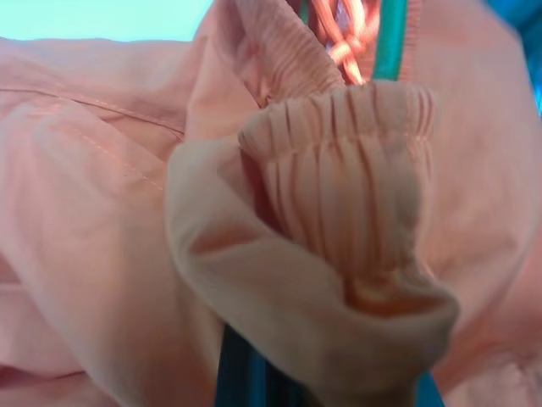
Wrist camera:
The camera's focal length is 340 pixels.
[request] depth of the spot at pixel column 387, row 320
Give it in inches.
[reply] Measured from the camera, the spot at pixel column 387, row 320 is 3.1 inches away.
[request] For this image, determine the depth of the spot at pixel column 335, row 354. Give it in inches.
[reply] The spot at pixel column 335, row 354 has a depth from the camera of 3.0 inches.
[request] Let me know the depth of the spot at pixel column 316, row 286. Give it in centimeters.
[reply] The depth of the spot at pixel column 316, row 286 is 7.9 centimeters.
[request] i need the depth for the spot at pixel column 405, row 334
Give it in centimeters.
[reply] The spot at pixel column 405, row 334 appears at a camera distance of 7.5 centimeters.
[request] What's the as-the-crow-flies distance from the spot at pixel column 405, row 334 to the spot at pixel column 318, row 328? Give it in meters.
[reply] The distance of the spot at pixel column 405, row 334 from the spot at pixel column 318, row 328 is about 0.020 meters.
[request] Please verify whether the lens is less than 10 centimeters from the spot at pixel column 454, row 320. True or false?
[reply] true
